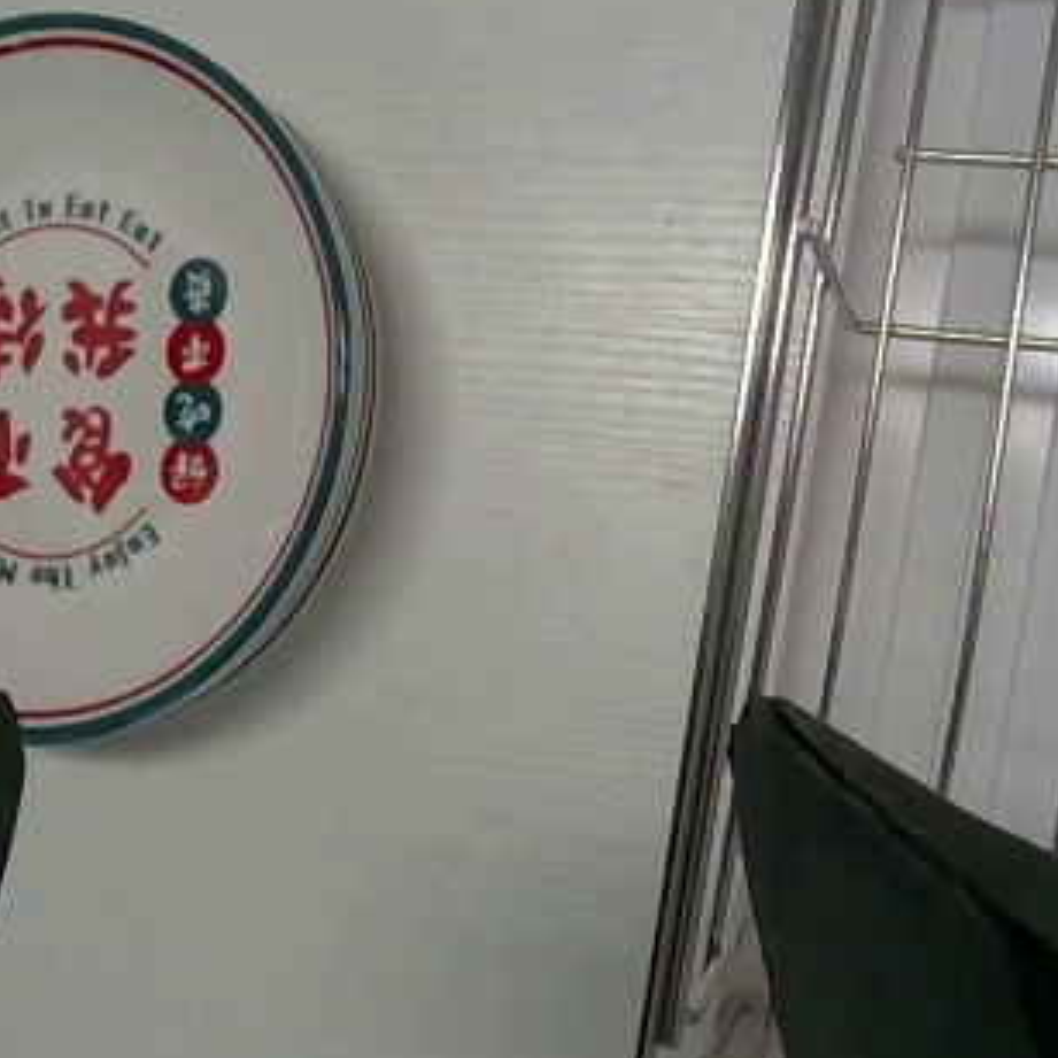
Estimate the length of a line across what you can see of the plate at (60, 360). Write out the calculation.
Physical size ≈ 19.7 cm
Edges: (55, 15), (55, 739)
Size in the image = 739 − 15 = 724 px
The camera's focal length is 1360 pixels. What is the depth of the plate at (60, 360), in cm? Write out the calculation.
Distance = focal length × physical size / size in the image = 1360 × 19.7 / 724 = 37.0 cm
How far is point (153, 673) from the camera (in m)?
0.360
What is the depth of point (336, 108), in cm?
38.0
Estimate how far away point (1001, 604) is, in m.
0.316
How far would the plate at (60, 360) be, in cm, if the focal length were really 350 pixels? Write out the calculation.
Distance = focal length × physical size / size in the image = 350 × 19.7 / 724 = 9.5 cm
